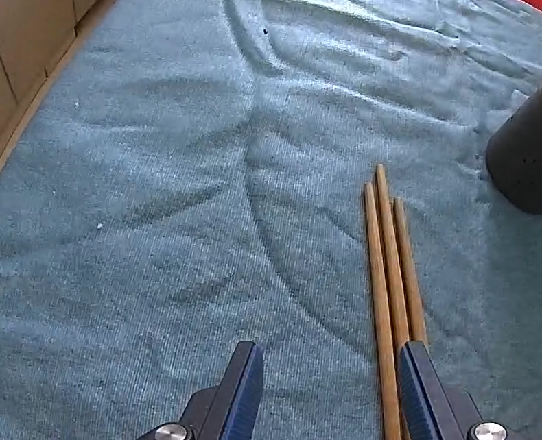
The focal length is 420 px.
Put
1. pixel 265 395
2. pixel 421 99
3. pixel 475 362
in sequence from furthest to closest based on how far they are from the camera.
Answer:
pixel 421 99 → pixel 475 362 → pixel 265 395

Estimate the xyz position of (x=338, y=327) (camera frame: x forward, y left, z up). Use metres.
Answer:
(0.205, -0.033, -0.054)

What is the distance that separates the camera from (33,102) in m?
1.113

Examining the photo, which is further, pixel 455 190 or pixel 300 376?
pixel 455 190

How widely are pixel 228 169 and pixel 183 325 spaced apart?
92 mm

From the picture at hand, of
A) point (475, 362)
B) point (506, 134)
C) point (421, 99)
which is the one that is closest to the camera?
point (475, 362)

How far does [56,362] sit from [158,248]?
0.254 ft

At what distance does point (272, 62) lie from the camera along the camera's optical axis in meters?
0.287

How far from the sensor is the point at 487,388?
0.198 meters

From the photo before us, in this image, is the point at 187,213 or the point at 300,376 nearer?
the point at 300,376

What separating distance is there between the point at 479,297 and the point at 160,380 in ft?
0.600

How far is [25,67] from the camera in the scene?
40.09 inches

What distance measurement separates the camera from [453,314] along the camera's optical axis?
0.218 metres

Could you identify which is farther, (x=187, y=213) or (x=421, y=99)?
(x=421, y=99)

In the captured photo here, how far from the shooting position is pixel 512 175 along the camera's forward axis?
254 mm

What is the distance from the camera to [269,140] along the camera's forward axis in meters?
0.253

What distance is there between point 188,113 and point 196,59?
0.173 feet

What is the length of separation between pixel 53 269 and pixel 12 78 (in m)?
1.073

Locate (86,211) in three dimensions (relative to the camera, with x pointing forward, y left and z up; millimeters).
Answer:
(211, 100, 6)

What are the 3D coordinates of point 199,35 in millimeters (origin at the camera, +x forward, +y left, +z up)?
(291, 57, 137)

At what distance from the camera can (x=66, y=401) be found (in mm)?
165

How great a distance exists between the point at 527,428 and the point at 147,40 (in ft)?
1.172

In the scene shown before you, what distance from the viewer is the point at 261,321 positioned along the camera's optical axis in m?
0.200
